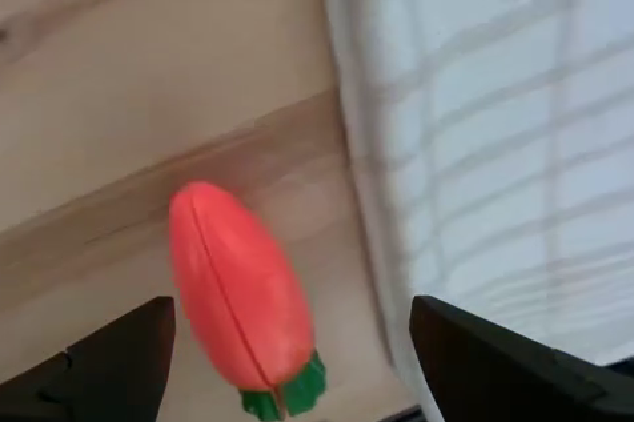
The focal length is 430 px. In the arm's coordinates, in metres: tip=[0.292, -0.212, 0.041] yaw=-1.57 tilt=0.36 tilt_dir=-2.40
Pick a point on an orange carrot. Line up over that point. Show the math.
Orange carrot: at (243, 305)
Where the gripper would land: (277, 274)
Error right in the picture ≈ -0.012 m
Error up in the picture ≈ -0.006 m
Picture right, in the arm's axes = (cos(yaw), sin(yaw)) = (cos(-1.57), sin(-1.57)) = (0.001, -1.000)
Picture up, in the arm's axes = (-sin(yaw), cos(yaw)) = (1.000, 0.001)
Move = error right × picture right + error up × picture up = -0.012 × (0.001, -1.000) + (-0.006) × (1.000, 0.001) = (-0.006, 0.012) m
Target = tip + move = (0.292, -0.212) + (-0.006, 0.012) = (0.286, -0.200) m
Length of the move = √((-0.006)² + 0.012²) = 0.013 m
Already lined up (within 0.02 m)? 0.013 < 0.02, so yes
